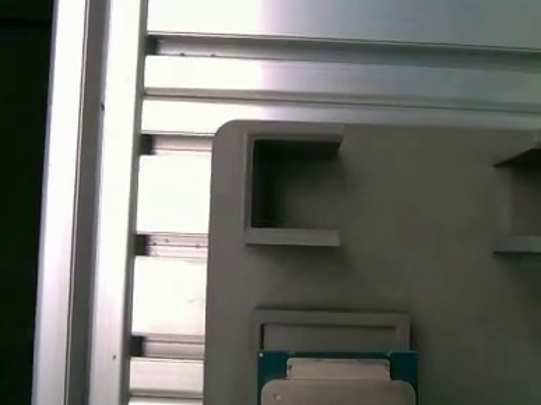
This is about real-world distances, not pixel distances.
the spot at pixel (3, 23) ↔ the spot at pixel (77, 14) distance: 100 cm
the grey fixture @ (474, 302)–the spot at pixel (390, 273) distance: 3 cm
